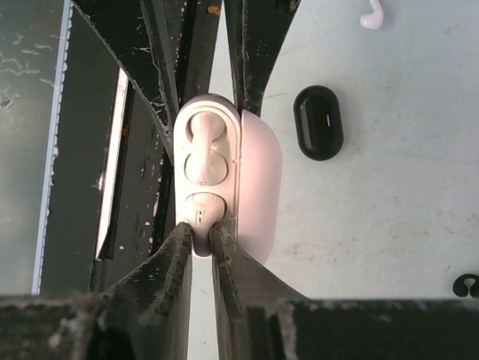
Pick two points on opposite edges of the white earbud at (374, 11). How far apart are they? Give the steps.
Actual span ≈ 2.5 cm
Edge pixels: (368, 28), (378, 2)
Span in the image = √((378 − 368)² + (28 − 2)²) = 28 px
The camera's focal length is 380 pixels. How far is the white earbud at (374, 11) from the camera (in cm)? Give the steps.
Depth = focal length × actual span ÷ span in the image = 380 × 2.5 ÷ 28 = 33.9 cm
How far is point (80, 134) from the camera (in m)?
0.396
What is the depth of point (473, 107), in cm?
33.1
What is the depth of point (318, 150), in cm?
33.9
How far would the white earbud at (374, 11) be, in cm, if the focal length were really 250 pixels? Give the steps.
Depth = focal length × actual span ÷ span in the image = 250 × 2.5 ÷ 28 = 22.3 cm
